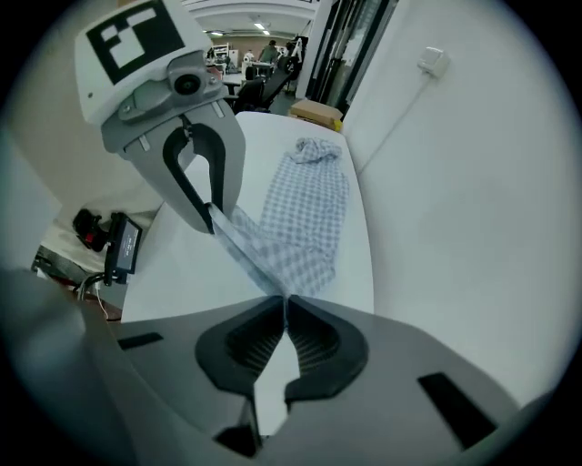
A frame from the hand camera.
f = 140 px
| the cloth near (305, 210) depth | 37 centimetres. |
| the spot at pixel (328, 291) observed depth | 30 centimetres. |
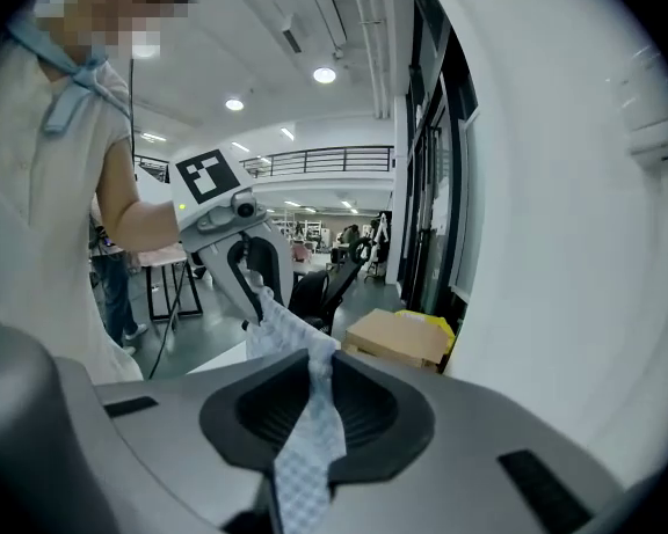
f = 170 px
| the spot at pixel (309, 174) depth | 497 centimetres. |
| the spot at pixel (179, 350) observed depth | 125 centimetres. |
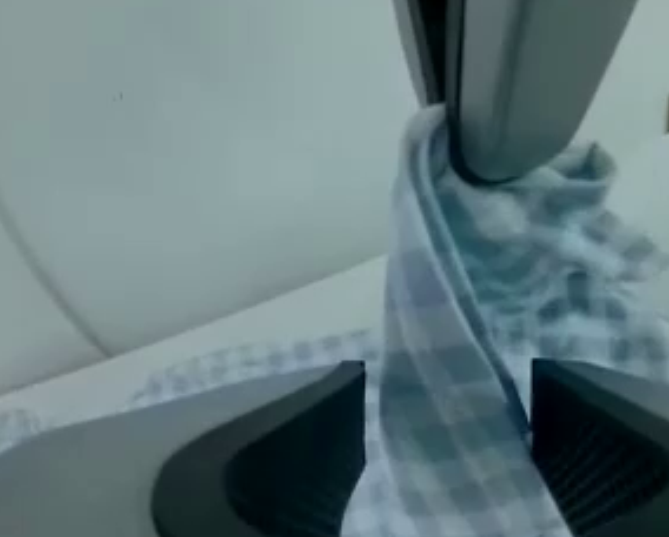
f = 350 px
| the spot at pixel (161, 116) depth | 31 centimetres. |
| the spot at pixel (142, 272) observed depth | 38 centimetres. |
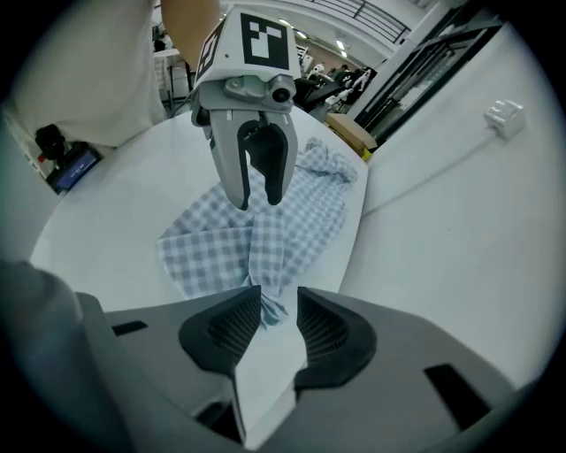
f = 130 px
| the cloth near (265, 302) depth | 15 centimetres. |
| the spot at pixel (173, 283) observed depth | 15 centimetres. |
